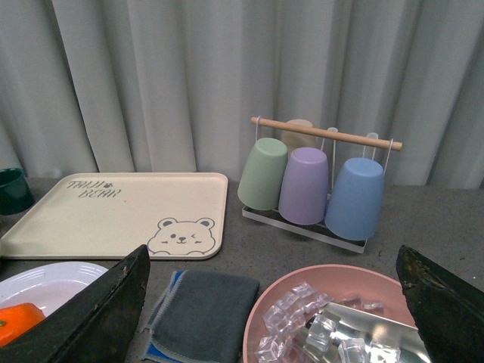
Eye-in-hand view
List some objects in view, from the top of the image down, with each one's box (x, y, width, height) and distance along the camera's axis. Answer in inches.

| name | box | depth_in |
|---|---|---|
| cup drying rack | [242, 116, 160, 137] | 20.4 |
| beige cup | [281, 119, 36, 38] | 22.0 |
| green cup | [237, 138, 50, 72] | 19.4 |
| purple cup | [278, 147, 50, 78] | 18.0 |
| blue cup | [324, 157, 60, 83] | 16.8 |
| green cup | [0, 168, 34, 48] | 23.7 |
| cream cutting board | [0, 172, 228, 87] | 23.2 |
| white plate | [0, 262, 107, 55] | 16.6 |
| pink bowl | [243, 265, 172, 98] | 13.6 |
| dark gray cloth | [144, 270, 115, 93] | 15.0 |
| clear ice cube | [292, 282, 26, 31] | 13.0 |
| clear ice cube | [275, 291, 30, 26] | 12.7 |
| clear ice cube | [340, 295, 22, 15] | 13.2 |
| clear ice cube | [362, 300, 22, 16] | 12.7 |
| orange fruit | [0, 303, 45, 43] | 13.2 |
| clear ice cube | [263, 305, 29, 31] | 12.2 |
| clear ice cube | [305, 315, 32, 39] | 11.6 |

